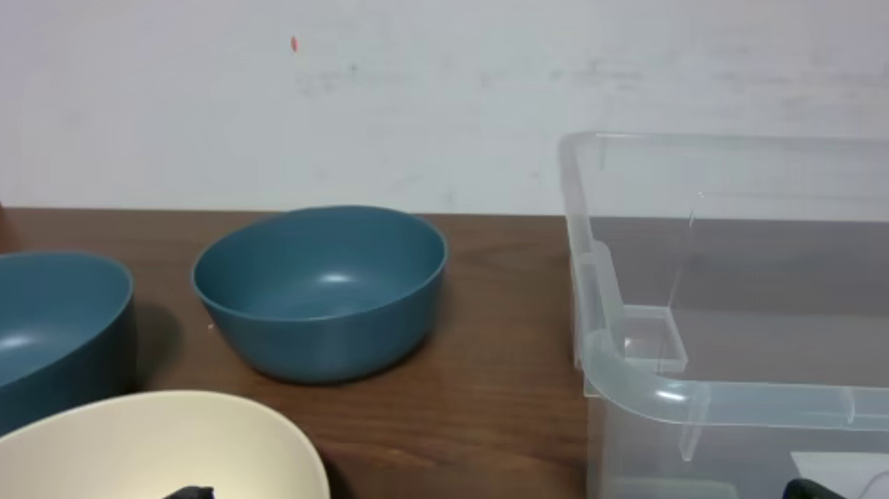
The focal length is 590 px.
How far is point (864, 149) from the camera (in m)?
0.38
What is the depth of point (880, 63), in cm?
51.7
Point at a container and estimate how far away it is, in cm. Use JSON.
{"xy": [814, 279], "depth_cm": 42.1}
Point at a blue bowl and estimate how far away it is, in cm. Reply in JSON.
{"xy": [320, 280], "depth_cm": 46.9}
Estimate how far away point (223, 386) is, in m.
0.37
